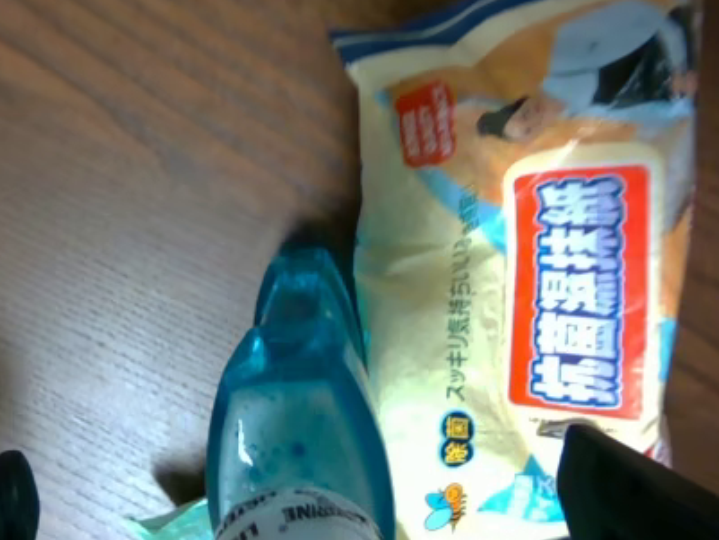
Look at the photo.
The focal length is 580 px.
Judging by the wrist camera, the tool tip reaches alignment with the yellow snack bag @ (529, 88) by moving up.
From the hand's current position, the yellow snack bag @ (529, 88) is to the right.
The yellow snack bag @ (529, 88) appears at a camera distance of 7 inches.
